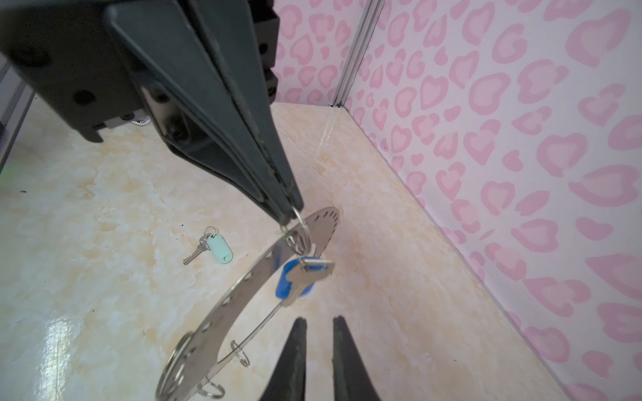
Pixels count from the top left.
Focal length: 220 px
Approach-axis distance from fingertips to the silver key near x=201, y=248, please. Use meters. 0.198
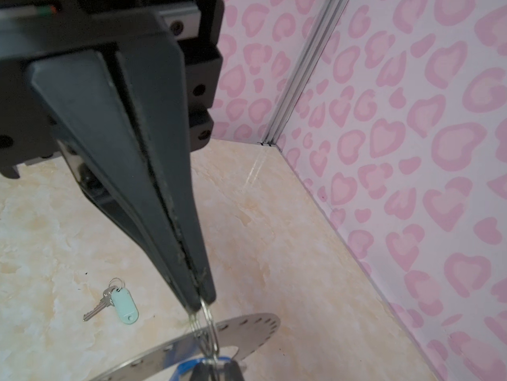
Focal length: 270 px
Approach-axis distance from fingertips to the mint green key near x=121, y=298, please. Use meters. 0.206
